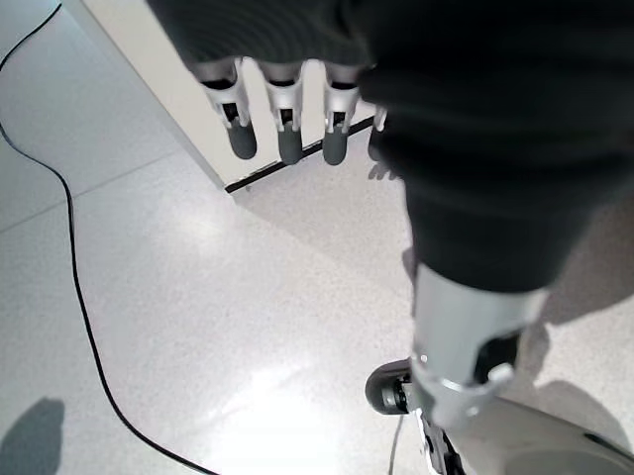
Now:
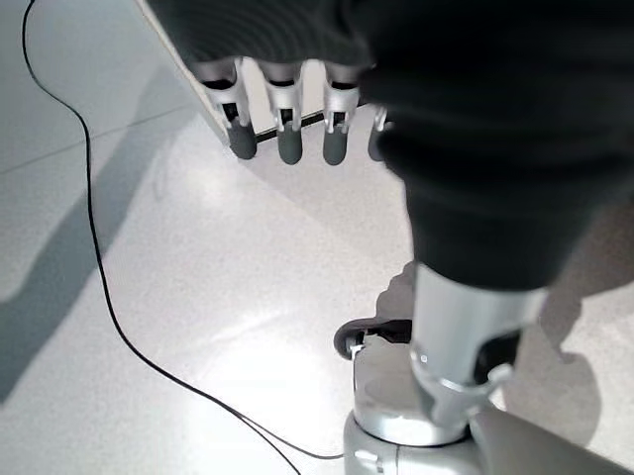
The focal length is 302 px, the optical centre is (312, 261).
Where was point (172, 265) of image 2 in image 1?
[172, 326]
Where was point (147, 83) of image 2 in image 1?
[128, 134]
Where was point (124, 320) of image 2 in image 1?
[122, 398]
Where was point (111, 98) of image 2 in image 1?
[91, 153]
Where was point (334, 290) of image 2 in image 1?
[358, 333]
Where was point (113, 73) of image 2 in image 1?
[91, 128]
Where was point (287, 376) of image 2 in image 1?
[320, 443]
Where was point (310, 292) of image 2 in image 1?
[332, 338]
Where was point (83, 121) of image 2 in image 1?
[63, 179]
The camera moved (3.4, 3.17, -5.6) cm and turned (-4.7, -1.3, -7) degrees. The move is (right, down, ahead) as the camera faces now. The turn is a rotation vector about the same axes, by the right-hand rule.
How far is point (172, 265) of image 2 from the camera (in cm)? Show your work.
In image 1: (172, 326)
Lens distortion: small
Without the rotation = (172, 326) rotated by (4.7, 1.3, 7) degrees = (177, 283)
Disparity in y = 283 - 265 = 18 px
Pixels from centre = 283 - 261 = 22 px
Depth = (focal length * move down - pixels from centre * move ahead) / disparity = (302 * 3.17 - 22 * (-5.6)) / 18 = (957.34 - (-123.2)) / 18 = 1080.54 / 18 = 60.0 cm
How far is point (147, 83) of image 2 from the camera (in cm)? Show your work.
In image 1: (128, 134)
Lens distortion: small
Without the rotation = (128, 134) rotated by (4.7, 1.3, 7) degrees = (149, 84)
Disparity in x = 149 - 147 = 2 px, too small to triangulate
Estimated depth ~ 72.2 cm
